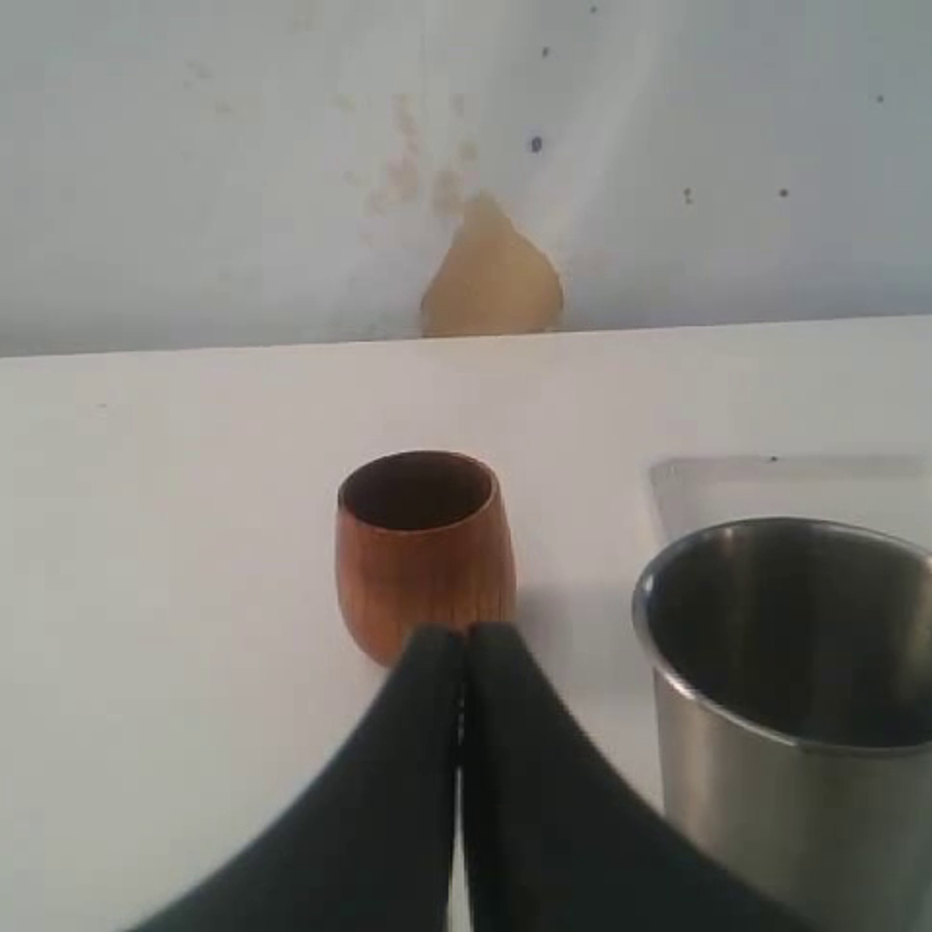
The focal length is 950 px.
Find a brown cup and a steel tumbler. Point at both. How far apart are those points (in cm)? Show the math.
Brown cup: at (424, 550), depth ≈ 35.3 cm
Steel tumbler: at (828, 711), depth ≈ 32.0 cm
Difference in the image plane ≈ 14.4 cm
Depth difference = 35.3 − 32.0 = 3.3 cm
Total distance = √(difference in the image plane² + depth difference²) = √(14.4² + 3.3²) = 14.8 cm
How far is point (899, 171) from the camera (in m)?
0.669
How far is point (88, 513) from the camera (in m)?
0.530
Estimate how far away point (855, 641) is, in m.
0.307
